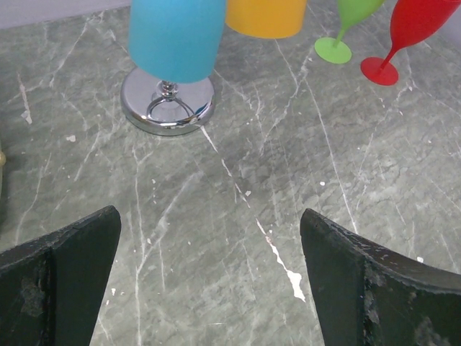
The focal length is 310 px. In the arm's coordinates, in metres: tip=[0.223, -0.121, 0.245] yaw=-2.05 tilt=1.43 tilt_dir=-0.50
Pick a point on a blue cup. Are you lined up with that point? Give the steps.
Blue cup: at (176, 27)
Going straight down, the gripper lands at: (187, 297)
Error right in the image ≈ -0.028 m
Error up in the image ≈ 0.159 m
Image right, in the arm's axes = (cos(yaw), sin(yaw)) = (cos(-2.05), sin(-2.05)) = (-0.461, -0.887)
Image up, in the arm's axes = (-sin(yaw), cos(yaw)) = (0.887, -0.461)
Move = error right · image right + error up · image up = -0.028 · (-0.461, -0.887) + 0.159 · (0.887, -0.461) = (0.154, -0.048) m
Target = tip + move = (0.223, -0.121) + (0.154, -0.048) = (0.377, -0.169) m
Length of the move = √(0.154² + (-0.048)²) = 0.161 m
Lined up (within 0.02 m)? 0.161 ≥ 0.02, so no
